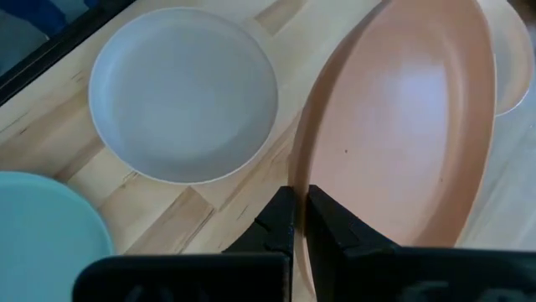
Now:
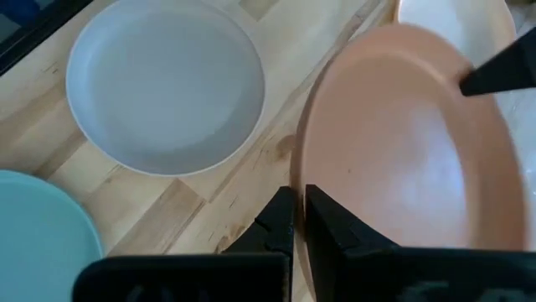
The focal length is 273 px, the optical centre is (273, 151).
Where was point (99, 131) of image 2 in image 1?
[117, 138]
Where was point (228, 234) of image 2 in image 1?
hidden
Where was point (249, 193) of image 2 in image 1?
[259, 203]
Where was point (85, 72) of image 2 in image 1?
[106, 81]
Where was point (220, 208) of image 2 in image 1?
[230, 217]
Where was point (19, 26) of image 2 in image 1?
[47, 38]
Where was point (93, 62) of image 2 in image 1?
[114, 72]
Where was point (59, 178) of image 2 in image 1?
[76, 182]
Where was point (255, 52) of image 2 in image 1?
[270, 66]
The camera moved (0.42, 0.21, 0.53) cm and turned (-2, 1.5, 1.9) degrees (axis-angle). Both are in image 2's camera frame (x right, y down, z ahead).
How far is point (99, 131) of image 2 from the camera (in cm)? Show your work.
Same point in image 1: (117, 138)
Lens distortion: small
With the camera's turn undone = (117, 138) rotated by (2, -1.5, -1.9) degrees = (107, 134)
Parallax in x = 107 - 99 = 8 px, too small to triangulate
Estimated depth ≈ 25.8 cm
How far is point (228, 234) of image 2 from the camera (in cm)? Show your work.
Same point in image 1: hidden, so can't triangulate
Estimated depth ≈ 28.4 cm
